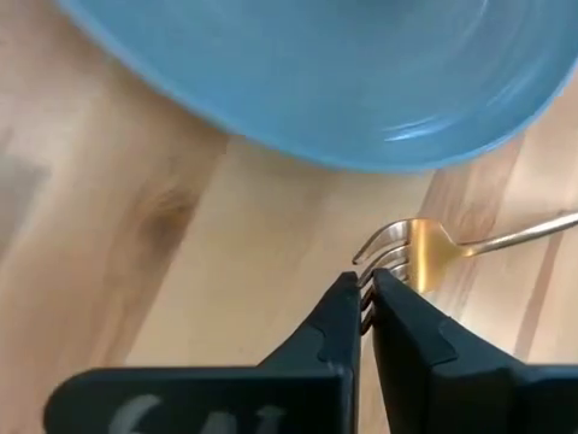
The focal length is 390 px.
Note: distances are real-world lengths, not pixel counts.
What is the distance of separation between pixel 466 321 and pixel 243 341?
11.1 centimetres

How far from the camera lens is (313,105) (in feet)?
0.45

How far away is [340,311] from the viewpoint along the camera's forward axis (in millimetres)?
78

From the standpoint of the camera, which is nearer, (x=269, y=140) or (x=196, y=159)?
(x=269, y=140)

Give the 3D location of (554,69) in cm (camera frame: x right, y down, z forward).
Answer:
(11.1, -6.2, 15.3)

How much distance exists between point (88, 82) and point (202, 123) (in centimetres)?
3.5

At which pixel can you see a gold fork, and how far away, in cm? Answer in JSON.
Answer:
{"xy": [419, 252], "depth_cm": 16.8}

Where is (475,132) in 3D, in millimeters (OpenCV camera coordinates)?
(72, -33, 145)

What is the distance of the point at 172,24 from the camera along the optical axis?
12.2 centimetres

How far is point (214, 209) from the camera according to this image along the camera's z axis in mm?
141

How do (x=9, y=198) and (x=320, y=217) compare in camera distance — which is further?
(x=320, y=217)

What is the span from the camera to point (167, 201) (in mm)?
135

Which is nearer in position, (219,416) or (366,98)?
(219,416)

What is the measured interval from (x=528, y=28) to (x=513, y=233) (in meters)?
0.10

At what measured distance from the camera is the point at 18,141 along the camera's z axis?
0.397 ft

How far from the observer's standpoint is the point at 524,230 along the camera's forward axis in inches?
7.68

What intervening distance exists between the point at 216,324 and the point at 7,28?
0.11 metres

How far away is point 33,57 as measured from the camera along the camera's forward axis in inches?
4.79
